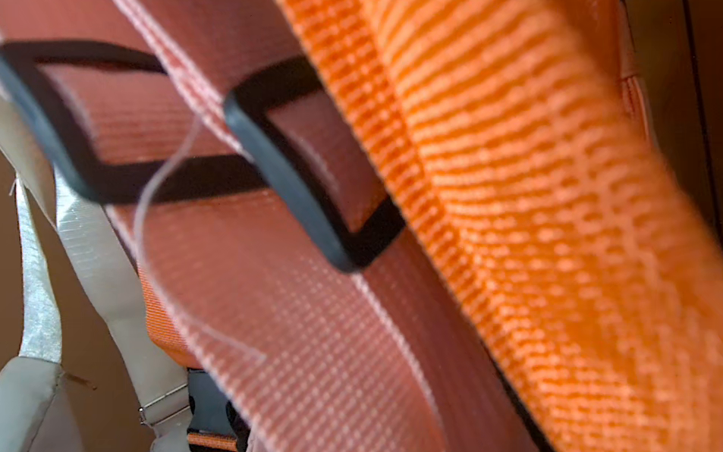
The estimated depth of the spot at 711,171 from the camera is 297 mm.
The spot at 716,62 has a depth from the camera of 247 mm.
In this image, the depth of the spot at 55,392 is roughly 338 mm.
